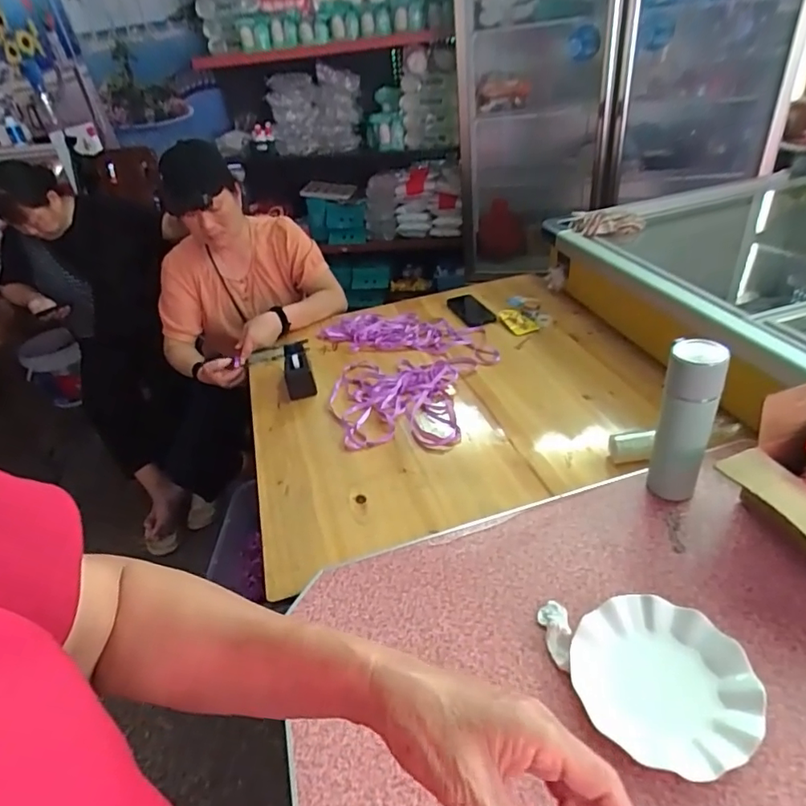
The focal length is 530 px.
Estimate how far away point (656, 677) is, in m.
0.56
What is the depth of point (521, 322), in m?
1.30
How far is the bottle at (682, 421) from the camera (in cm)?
73.5
